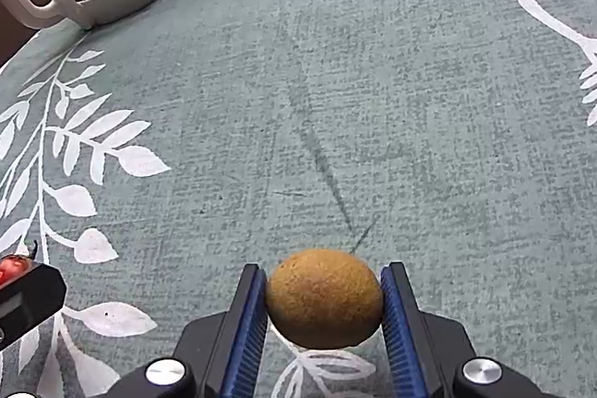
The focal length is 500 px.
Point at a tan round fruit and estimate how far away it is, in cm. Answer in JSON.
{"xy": [320, 297], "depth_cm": 10.9}
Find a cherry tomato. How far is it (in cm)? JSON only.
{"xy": [8, 268], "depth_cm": 15.4}
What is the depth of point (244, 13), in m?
0.294
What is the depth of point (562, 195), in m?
0.145
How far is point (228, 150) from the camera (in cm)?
21.8
